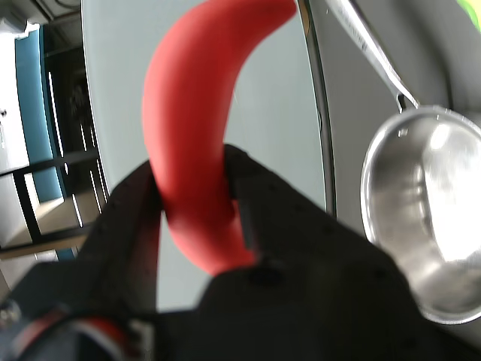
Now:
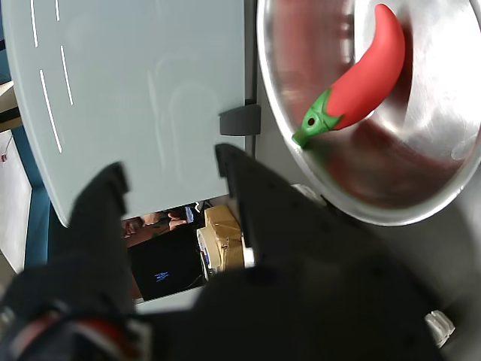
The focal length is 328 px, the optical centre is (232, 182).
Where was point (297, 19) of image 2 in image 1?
[384, 189]
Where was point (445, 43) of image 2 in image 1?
out of view
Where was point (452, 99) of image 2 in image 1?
out of view
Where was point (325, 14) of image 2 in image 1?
[401, 179]
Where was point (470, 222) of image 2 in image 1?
out of view
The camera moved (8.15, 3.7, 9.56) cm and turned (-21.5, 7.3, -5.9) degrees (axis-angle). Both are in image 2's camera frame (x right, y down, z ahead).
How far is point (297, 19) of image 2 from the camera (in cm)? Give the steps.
In image 1: (384, 189)
Lens distortion: too large to triangulate
Estimated depth ≈ 25.6 cm
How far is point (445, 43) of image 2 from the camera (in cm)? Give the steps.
In image 1: out of view, so can't triangulate
Estimated depth ≈ 18.2 cm
